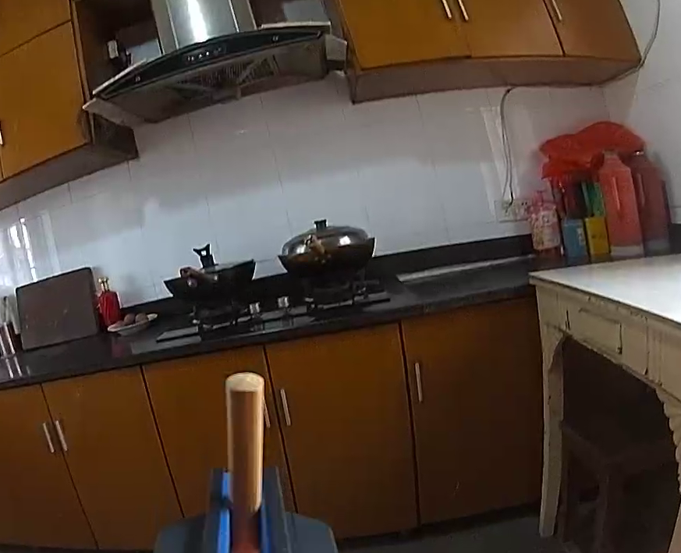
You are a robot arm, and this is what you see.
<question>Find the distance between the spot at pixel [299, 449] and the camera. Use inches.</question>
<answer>~52.0 inches</answer>
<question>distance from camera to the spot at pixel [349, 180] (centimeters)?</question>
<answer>~183.2 centimeters</answer>
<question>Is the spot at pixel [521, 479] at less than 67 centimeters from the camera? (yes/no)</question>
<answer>no</answer>
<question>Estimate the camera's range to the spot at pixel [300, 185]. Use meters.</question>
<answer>~1.832 meters</answer>
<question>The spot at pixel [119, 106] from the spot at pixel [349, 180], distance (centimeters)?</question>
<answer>~88.5 centimeters</answer>
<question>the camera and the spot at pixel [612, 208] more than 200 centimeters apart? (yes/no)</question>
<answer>no</answer>
